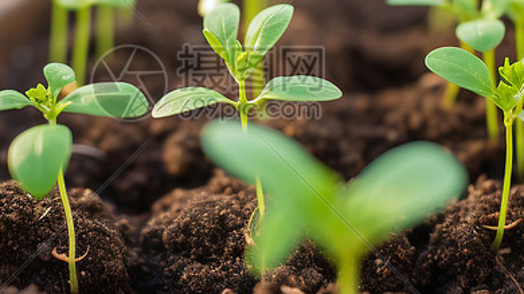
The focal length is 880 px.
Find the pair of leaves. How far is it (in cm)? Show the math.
Position in the image: (332, 198)
Edges: (203, 149), (453, 198)
Apparent size = √((453 − 203)² + (198 − 149)²) = 255 px
True size ≈ 4.1 cm
Depth = focal length × true size ÷ apparent size = 880 × 4.1 ÷ 255 = 14.1 cm
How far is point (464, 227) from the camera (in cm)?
20.0
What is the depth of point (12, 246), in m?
0.19
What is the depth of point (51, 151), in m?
0.16
